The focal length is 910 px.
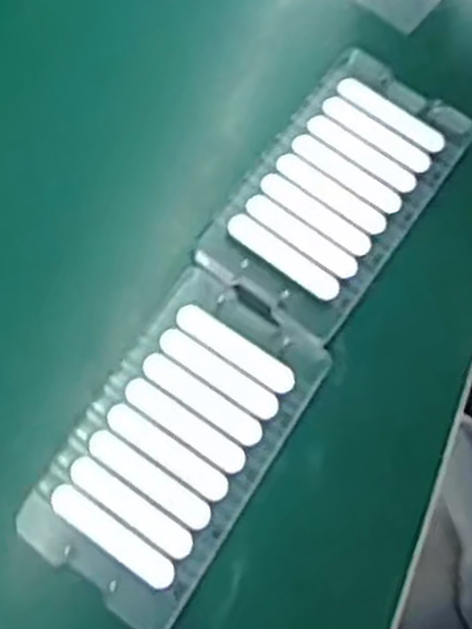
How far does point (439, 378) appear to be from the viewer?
1.254 feet

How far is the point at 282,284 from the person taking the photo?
0.381 m

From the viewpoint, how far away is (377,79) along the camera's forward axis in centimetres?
41.0

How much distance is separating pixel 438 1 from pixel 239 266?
0.171 meters

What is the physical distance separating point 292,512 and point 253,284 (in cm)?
8.8

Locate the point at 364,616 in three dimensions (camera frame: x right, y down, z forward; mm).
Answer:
(44, 107, 360)

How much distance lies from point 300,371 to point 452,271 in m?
0.079

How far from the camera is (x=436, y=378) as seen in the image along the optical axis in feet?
1.253

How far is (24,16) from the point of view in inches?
16.58

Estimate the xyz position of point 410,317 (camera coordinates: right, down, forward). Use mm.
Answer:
(69, 0, 383)

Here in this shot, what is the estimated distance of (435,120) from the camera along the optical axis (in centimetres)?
40.7

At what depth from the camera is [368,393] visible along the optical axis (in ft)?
1.231

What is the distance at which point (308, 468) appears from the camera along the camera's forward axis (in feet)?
1.207

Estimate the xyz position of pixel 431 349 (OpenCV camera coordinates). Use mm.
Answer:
(77, 12, 384)

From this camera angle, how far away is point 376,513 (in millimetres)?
369
